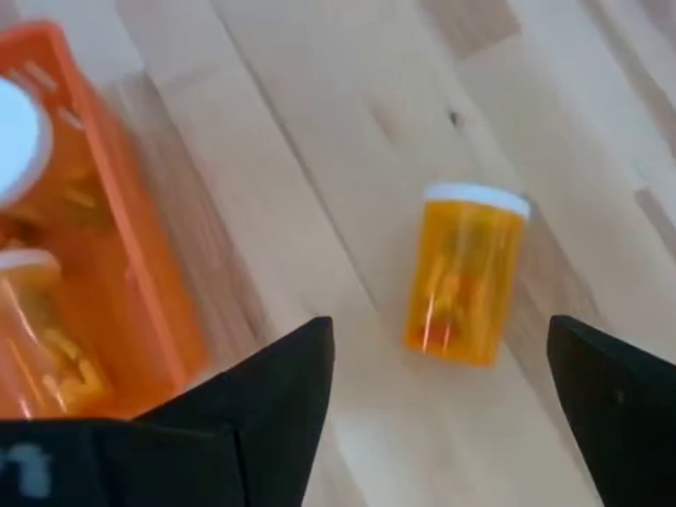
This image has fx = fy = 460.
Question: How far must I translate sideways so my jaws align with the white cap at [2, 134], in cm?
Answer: I'd say 14.3 cm to the left.

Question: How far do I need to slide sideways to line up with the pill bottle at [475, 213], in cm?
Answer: Roughly 1.7 cm to the right for the pill bottle at [475, 213].

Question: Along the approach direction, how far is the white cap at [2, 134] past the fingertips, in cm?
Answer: Close to 5.7 cm.

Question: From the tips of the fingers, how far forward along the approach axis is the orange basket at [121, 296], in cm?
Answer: About 9.2 cm, forward only.

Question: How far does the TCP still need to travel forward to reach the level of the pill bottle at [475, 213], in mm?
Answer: I'd say 75 mm.

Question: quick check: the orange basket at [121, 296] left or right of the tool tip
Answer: The answer is left.

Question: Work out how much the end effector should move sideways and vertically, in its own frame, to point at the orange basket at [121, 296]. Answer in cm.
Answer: To line the gripper up with the orange basket at [121, 296] in its own frame, it should move 14.0 cm to the left and 3.2 cm down.

